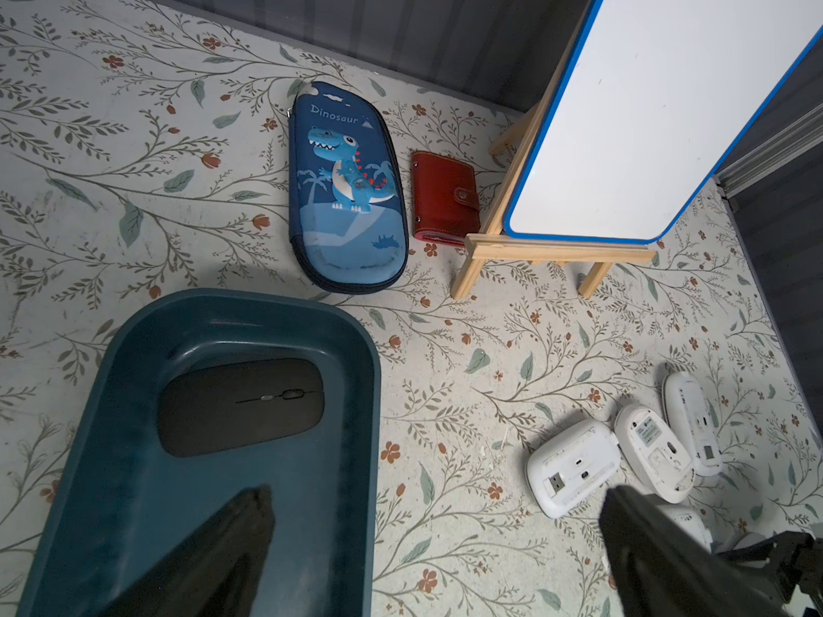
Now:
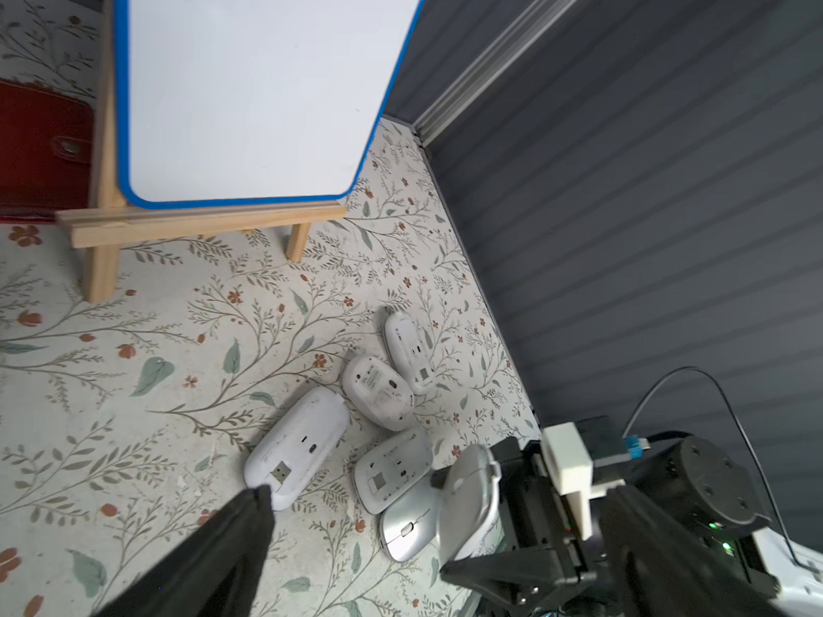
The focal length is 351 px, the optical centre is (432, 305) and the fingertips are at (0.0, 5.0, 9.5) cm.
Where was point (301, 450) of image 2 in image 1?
[575, 471]
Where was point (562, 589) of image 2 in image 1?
out of view
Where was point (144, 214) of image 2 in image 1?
[512, 241]
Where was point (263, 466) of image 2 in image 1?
[543, 469]
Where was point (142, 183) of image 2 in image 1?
[516, 217]
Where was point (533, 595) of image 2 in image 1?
out of view
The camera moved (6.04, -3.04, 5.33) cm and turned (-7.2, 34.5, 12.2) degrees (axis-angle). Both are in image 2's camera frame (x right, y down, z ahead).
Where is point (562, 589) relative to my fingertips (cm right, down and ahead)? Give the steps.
In image 1: out of view, so can't triangulate
Estimated depth ~ 23.4 cm
Right of the camera ~ 8.7 cm
Down from the camera ~ 17.7 cm
From the fingertips = (right, down, depth) - fingertips = (8.7, 17.7, 23.4) - (0.0, 5.0, 9.5) = (8.7, 12.7, 13.9) cm
Is that point where the fingertips would close? no
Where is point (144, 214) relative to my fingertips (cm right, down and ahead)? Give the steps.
In image 1: (512, 241)
Lens distortion: small
Without the rotation = (512, 241) rotated by (7.2, -34.5, -12.2) degrees = (270, 195)
Shift in x = 270 - 144 = 126 px
Pixels from centre = 270 - 432 = -162 px
Depth = (focal length * move right - pixels from centre * move ahead) / shift = (351 * 6.04 - (-162) * 5.33) / 126 = (2120.04 - (-863.46)) / 126 = 2983.5 / 126 = 23.7 cm
Right of the camera ~ -19.4 cm
Down from the camera ~ -5.8 cm
From the fingertips = (right, down, depth) - fingertips = (-19.4, -5.8, 23.7) - (0.0, 5.0, 9.5) = (-19.4, -10.8, 14.2) cm
Is that point where the fingertips would close? no
